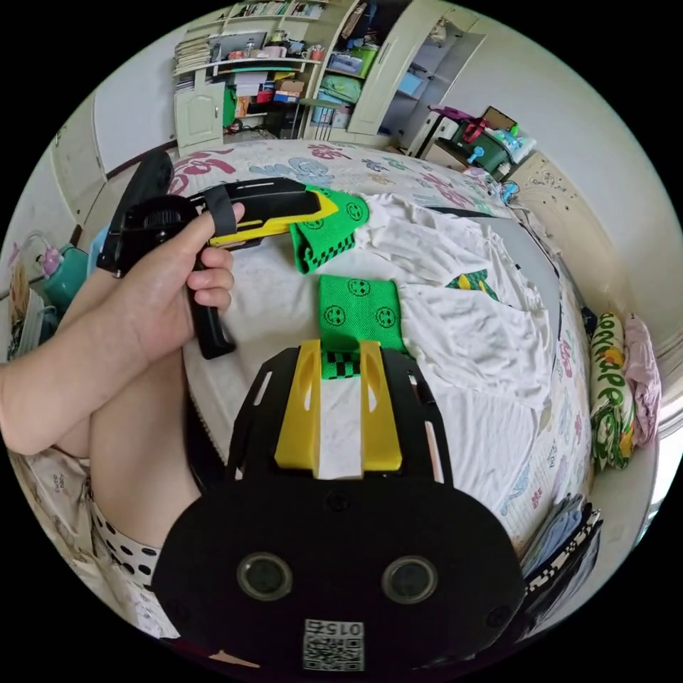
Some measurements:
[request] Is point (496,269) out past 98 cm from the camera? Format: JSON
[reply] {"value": false}
